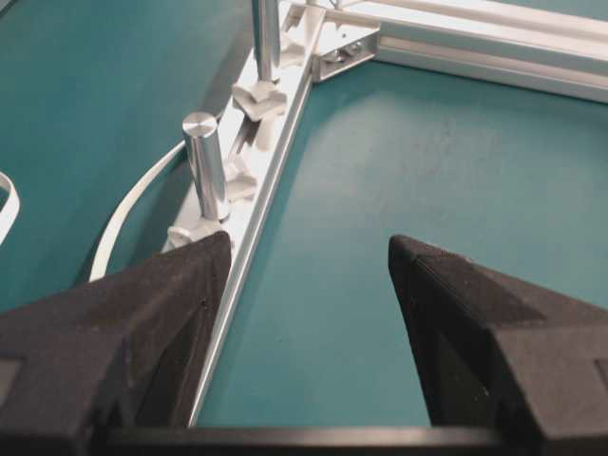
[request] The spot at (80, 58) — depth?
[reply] I'd say 33.8 centimeters.
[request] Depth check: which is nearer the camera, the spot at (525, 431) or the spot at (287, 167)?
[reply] Going with the spot at (525, 431).
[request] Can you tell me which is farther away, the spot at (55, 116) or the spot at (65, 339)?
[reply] The spot at (55, 116) is the more distant one.
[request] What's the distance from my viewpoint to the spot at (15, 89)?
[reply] Its depth is about 32.3 centimeters.
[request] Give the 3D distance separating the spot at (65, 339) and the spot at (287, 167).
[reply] Roughly 21.4 centimeters in a straight line.
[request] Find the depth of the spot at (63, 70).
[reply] Maybe 33.2 centimeters.
